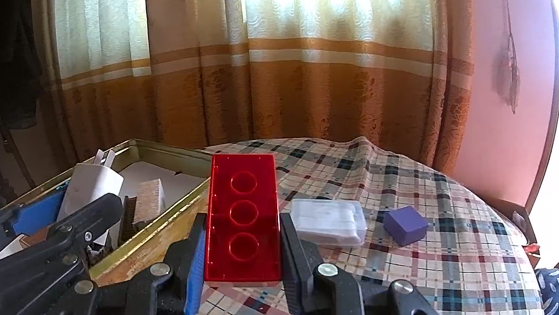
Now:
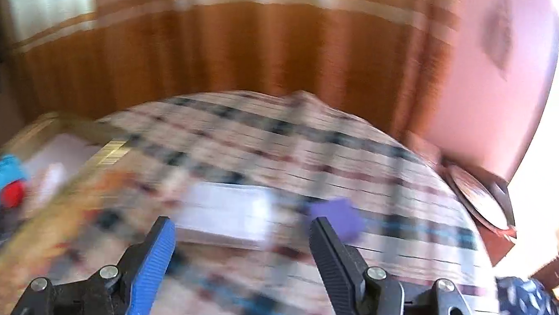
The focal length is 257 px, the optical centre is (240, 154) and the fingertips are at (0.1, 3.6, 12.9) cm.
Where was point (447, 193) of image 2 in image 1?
[481, 202]
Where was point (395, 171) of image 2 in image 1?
[440, 190]
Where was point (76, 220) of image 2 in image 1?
[183, 231]
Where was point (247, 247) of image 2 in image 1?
[349, 244]
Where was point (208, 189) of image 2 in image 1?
[309, 203]
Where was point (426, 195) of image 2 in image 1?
[466, 203]
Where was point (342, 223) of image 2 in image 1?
[410, 225]
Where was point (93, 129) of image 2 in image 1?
[179, 158]
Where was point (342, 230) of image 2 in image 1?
[411, 230]
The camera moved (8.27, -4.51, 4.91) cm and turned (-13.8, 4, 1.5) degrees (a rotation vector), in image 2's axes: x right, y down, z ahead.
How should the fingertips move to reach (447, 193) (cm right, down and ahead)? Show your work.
In image 1: (481, 202)
Lens distortion: too large to triangulate
Estimated depth ≈ 20.4 cm
Right of the camera ≈ 21.9 cm
Down from the camera ≈ 4.1 cm
Offset = (right, down, depth) - fingertips = (21.9, 4.1, 20.4) - (0.1, 3.6, 12.9) = (21.8, 0.5, 7.5) cm
Between the fingers? no
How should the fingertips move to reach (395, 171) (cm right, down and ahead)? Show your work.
In image 1: (440, 190)
Lens distortion: too large to triangulate
Estimated depth ≈ 24.0 cm
Right of the camera ≈ 16.6 cm
Down from the camera ≈ 1.9 cm
Offset = (right, down, depth) - fingertips = (16.6, 1.9, 24.0) - (0.1, 3.6, 12.9) = (16.5, -1.7, 11.1) cm
Between the fingers? no
